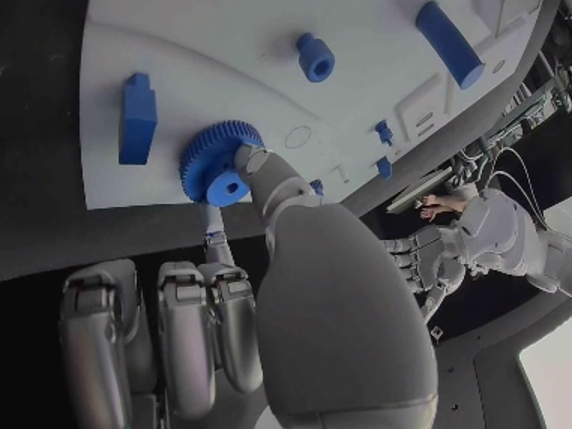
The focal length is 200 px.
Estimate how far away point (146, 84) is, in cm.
6.4
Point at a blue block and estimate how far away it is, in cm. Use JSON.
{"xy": [138, 116], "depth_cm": 5.8}
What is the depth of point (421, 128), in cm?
19.5
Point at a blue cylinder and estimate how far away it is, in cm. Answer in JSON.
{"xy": [317, 62], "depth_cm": 6.3}
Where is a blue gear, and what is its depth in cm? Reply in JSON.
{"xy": [206, 168], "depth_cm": 12.1}
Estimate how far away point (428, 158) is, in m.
0.383
